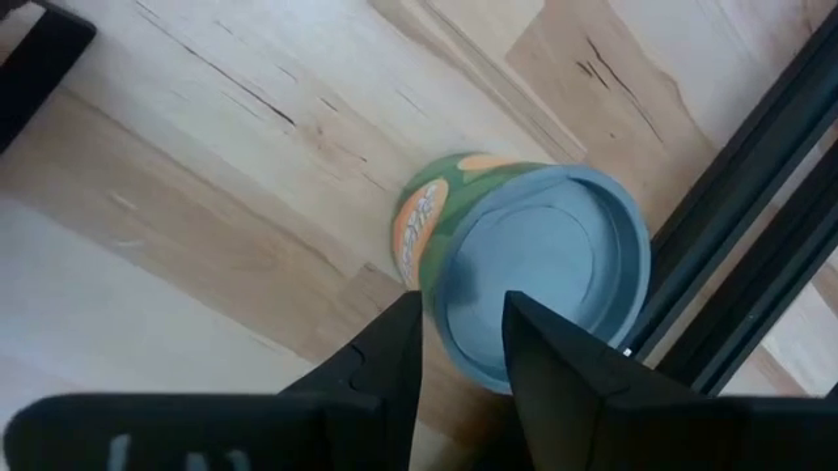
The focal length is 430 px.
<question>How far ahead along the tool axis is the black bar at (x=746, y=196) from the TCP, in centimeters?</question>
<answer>Approx. 9.6cm.</answer>
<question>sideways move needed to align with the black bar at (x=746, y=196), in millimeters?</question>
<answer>That's 138mm right.</answer>
